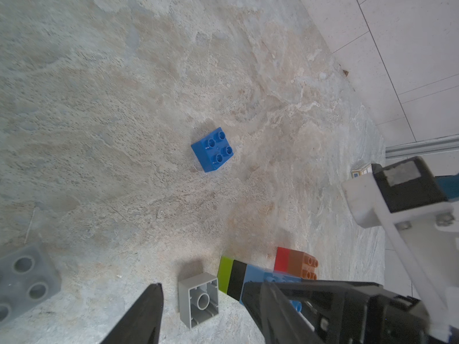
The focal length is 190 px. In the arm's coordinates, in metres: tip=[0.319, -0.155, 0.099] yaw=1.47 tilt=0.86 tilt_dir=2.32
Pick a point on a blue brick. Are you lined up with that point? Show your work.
Blue brick: pixel (212, 149)
Going straight down, the gripper lands at: (151, 257)
Offset right in the image ≈ 0.049 m
Offset up in the image ≈ 0.090 m
Image right, in the arm's axes = (cos(yaw), sin(yaw)) = (cos(1.47), sin(1.47)) = (0.101, 0.995)
Image up, in the arm's axes = (-sin(yaw), cos(yaw)) = (-0.995, 0.101)
Move = offset right × image right + offset up × image up = 0.049 × (0.101, 0.995) + 0.090 × (-0.995, 0.101) = (-0.085, 0.058) m
New position = tip + move = (0.319, -0.155) + (-0.085, 0.058) = (0.234, -0.097) m
Length of the move = √((-0.085)² + 0.058²) = 0.103 m
Lined up (within 0.02 m)? 0.103 ≥ 0.02, so no
